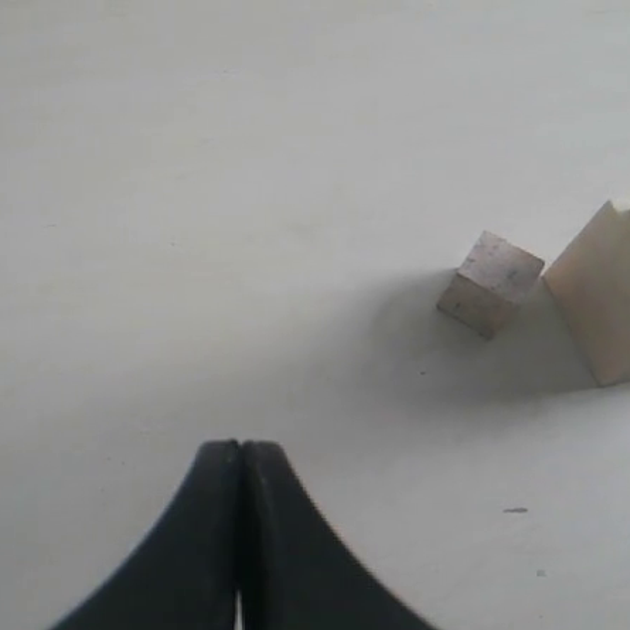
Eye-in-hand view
[request] In a top-bottom mirrored copy of this photo, which side shows the smallest tan cube at <499, 272>, right or left?
[reply] right
[request] If you stood opposite the camera facing the lens, which side is the smallest tan cube at <499, 272> on, left or right?
[reply] left
